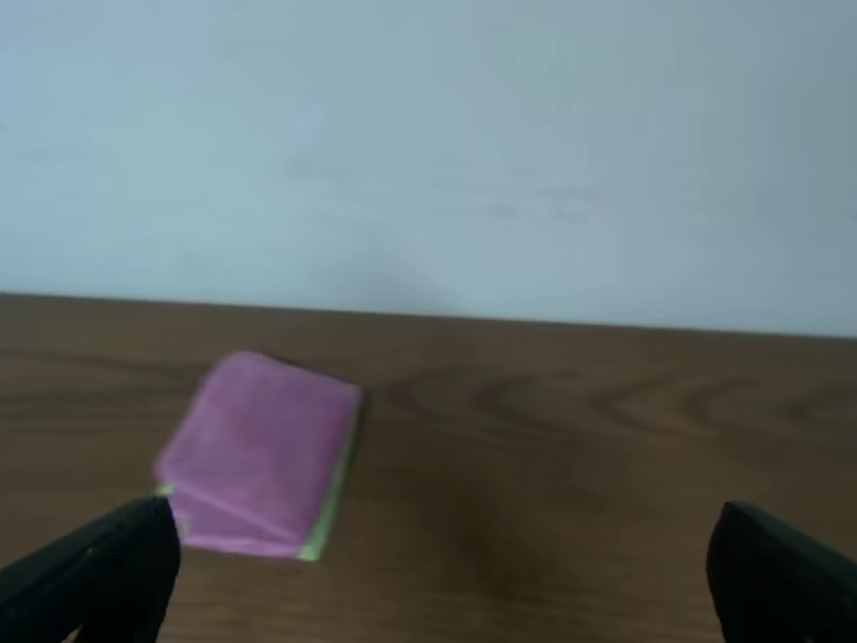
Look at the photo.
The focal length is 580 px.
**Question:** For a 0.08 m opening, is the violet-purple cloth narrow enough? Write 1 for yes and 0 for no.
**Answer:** 0

